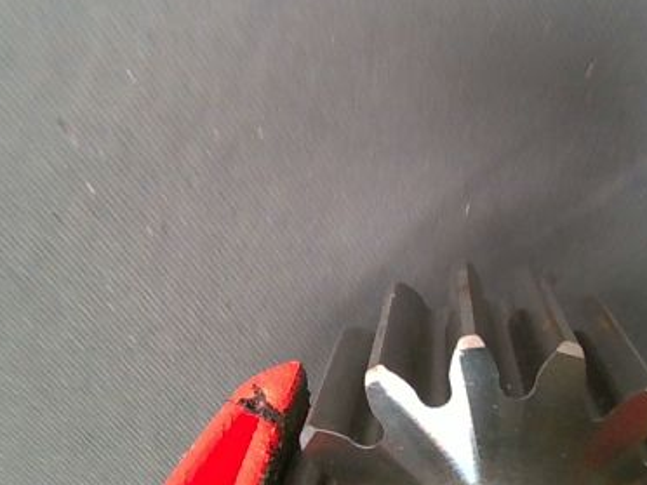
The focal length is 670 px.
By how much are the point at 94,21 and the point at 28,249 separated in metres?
0.05

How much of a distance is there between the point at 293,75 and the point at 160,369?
0.230 feet

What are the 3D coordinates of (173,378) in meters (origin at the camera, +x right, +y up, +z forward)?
(-0.031, -0.029, 0.152)

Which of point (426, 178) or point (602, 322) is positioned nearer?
point (602, 322)

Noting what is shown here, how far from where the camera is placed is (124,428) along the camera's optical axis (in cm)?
15.8

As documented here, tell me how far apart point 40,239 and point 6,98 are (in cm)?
2.9

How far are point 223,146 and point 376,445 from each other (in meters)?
0.07

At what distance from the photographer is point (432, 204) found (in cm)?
13.0

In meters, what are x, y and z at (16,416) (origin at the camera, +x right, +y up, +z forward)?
(-0.066, -0.038, 0.161)

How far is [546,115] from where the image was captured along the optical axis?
0.396ft

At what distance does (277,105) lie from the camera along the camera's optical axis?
0.13 meters

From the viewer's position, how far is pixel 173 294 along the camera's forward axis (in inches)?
5.70

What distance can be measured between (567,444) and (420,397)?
0.054 ft

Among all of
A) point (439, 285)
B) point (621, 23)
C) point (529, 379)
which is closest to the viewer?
point (529, 379)

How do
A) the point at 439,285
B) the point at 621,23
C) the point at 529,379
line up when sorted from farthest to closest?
1. the point at 439,285
2. the point at 621,23
3. the point at 529,379

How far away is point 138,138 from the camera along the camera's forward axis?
0.434 feet

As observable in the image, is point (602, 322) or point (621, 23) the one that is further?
point (621, 23)

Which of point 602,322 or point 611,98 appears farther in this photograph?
point 611,98

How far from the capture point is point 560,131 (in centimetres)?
12.1

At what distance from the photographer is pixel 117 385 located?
0.15 meters

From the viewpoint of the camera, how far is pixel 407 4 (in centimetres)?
11.6

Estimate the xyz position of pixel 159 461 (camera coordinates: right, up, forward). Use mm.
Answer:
(-36, -49, 160)
